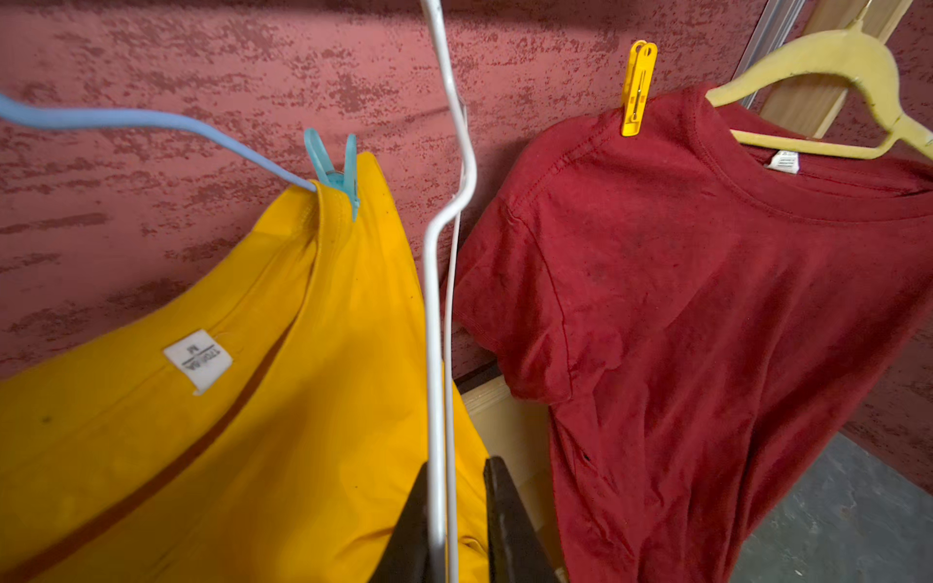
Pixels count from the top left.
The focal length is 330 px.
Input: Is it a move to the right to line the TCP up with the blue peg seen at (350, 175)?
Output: no
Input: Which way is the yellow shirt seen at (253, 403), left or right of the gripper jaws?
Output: left
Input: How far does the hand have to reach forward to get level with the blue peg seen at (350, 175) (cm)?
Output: 13.5 cm
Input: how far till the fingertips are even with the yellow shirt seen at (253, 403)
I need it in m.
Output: 0.038 m
